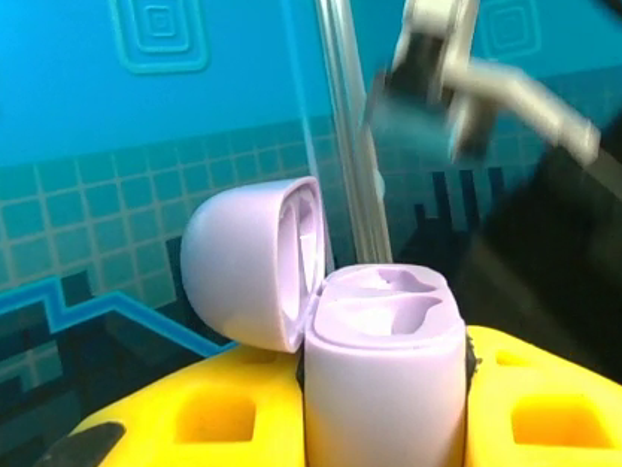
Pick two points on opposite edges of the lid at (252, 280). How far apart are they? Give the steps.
Real span: about 2.1 cm
Edge pixels: (252, 185), (252, 345)
Span in pixels = 345 - 185 = 160 px
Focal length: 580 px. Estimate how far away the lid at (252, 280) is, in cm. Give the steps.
Depth = focal length * real span / span in pixels = 580 * 2.1 / 160 = 7.6 cm
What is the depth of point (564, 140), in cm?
16.3
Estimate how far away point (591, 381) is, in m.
0.07
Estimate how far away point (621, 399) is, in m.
0.07
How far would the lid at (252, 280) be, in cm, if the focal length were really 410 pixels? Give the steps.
Depth = focal length * real span / span in pixels = 410 * 2.1 / 160 = 5.4 cm
